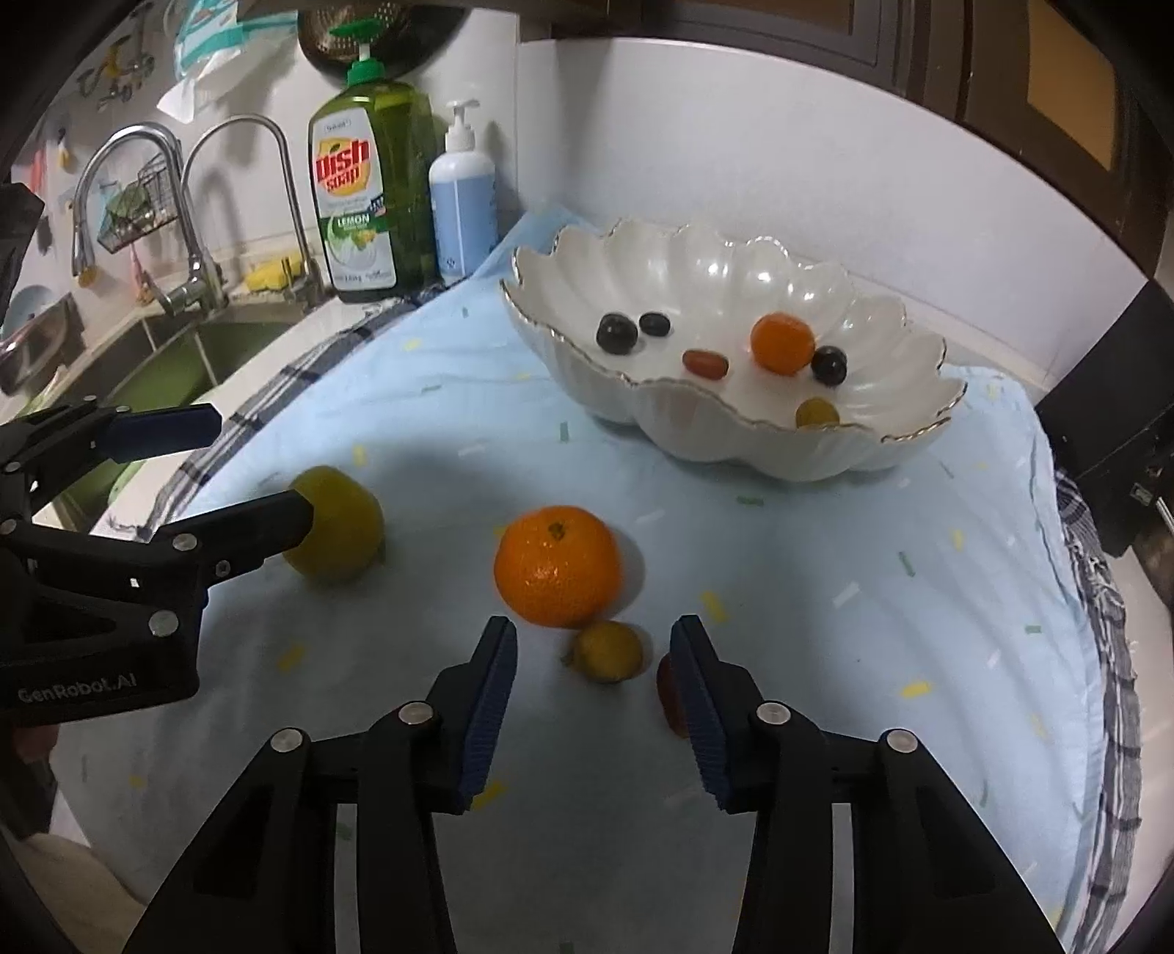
Measured across, the large orange at (556, 568) comes to 4.5 centimeters.
The distance separating the large orange at (556, 568) and the white scalloped bowl at (715, 286) is roughly 29.7 centimeters.
The range from the camera to the small yellow fruit at (344, 541) is 15.3 centimeters.
For the light blue cloth versus the large orange at (556, 568), the deeper object is the light blue cloth.
Seen from the camera, the white scalloped bowl lies at a depth of 33.5 centimeters.
